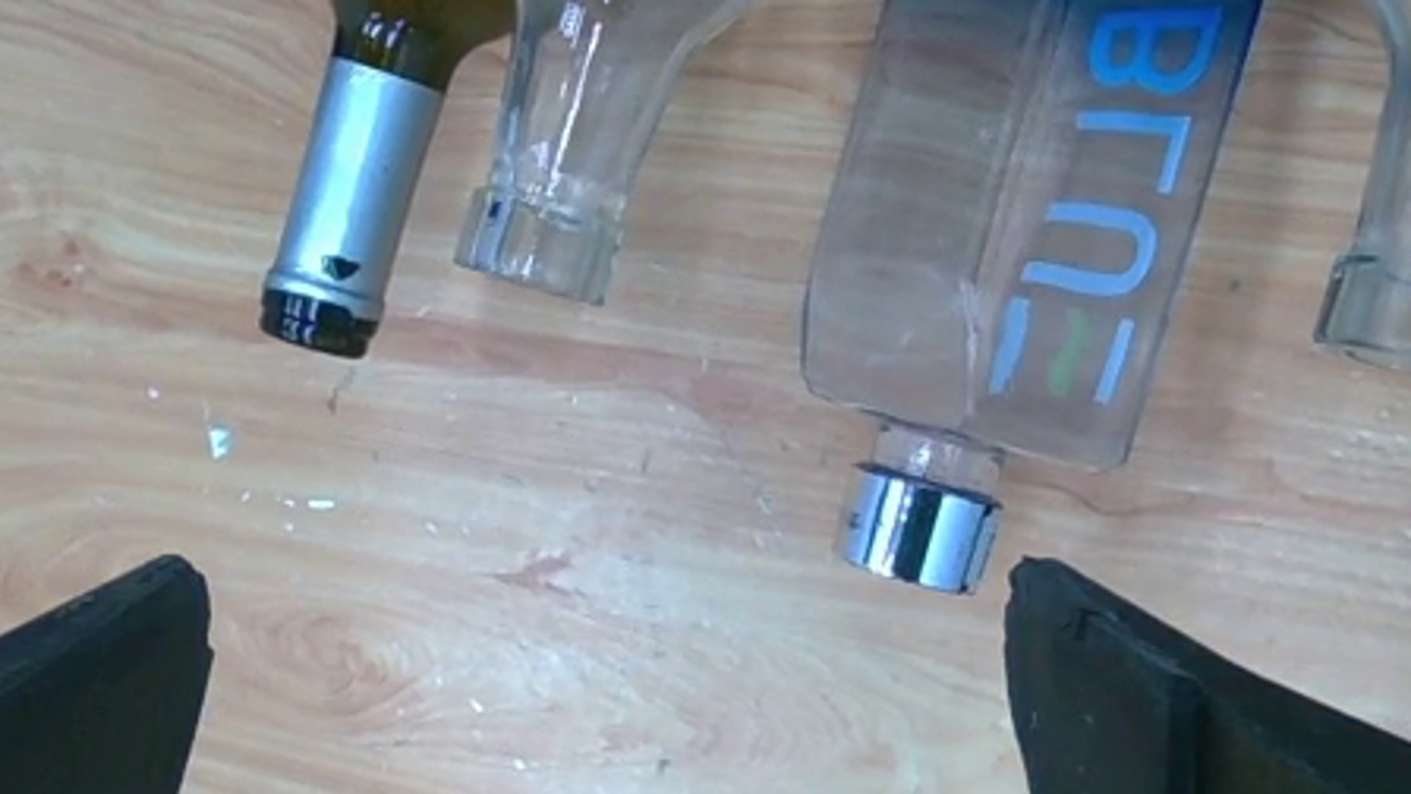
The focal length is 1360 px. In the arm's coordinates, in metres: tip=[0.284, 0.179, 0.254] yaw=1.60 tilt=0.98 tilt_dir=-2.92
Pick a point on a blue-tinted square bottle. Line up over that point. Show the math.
Blue-tinted square bottle: pixel (1053, 140)
Spot straight below the gripper: (828, 561)
Offset right in the image ≈ 0.051 m
Offset up in the image ≈ 0.094 m
Image right, in the arm's axes = (cos(yaw), sin(yaw)) = (cos(1.60), sin(1.60)) = (-0.029, 1.000)
Image up, in the arm's axes = (-sin(yaw), cos(yaw)) = (-1.000, -0.029)
Move = offset right * image right + offset up * image up = 0.051 * (-0.029, 1.000) + 0.094 * (-1.000, -0.029) = (-0.095, 0.048) m
Goal = tip + move = (0.284, 0.179) + (-0.095, 0.048) = (0.189, 0.227) m
Distance to move = sqrt((-0.095)^2 + 0.048^2) = 0.106 m
Lined up already (within 0.02 m)? 0.106 >= 0.02, so no
